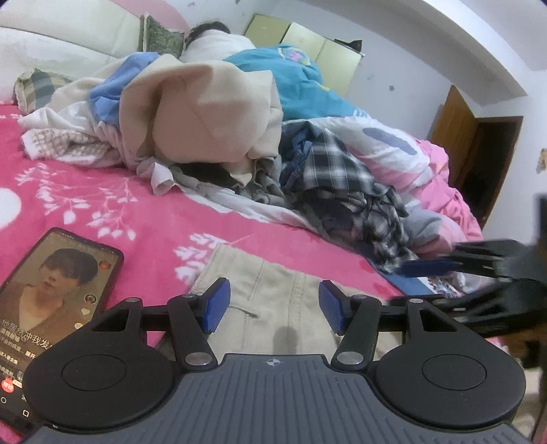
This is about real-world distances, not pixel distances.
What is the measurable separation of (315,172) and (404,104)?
248.0cm

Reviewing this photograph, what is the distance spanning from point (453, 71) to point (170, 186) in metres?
3.19

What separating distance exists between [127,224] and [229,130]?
21.3 cm

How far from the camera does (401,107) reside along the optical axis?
225.3cm

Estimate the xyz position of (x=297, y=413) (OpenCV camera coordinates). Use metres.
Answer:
(0.005, 0.040, 0.043)

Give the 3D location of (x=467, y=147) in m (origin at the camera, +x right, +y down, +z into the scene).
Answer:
(2.184, -0.871, 2.171)

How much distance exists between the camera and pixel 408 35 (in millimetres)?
1912

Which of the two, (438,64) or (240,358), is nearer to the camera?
(240,358)

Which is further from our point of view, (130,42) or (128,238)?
(130,42)

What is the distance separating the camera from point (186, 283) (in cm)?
19.6

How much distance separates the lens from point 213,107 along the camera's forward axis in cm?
33.7

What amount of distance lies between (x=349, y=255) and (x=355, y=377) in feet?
1.47

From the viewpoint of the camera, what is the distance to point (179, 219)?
0.31m

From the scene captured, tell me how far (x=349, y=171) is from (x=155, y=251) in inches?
16.14

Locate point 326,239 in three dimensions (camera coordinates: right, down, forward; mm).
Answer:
(108, 32, 516)

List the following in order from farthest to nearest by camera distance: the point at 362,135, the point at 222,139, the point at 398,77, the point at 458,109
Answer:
the point at 398,77
the point at 458,109
the point at 362,135
the point at 222,139

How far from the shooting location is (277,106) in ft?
1.59

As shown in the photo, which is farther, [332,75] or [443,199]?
[332,75]

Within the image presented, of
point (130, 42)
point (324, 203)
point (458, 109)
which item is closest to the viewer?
point (324, 203)

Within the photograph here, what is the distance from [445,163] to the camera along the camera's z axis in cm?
90.7

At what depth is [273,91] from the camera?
18.37 inches

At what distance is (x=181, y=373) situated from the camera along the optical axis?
0.06 meters

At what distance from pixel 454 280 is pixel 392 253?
10.96 inches
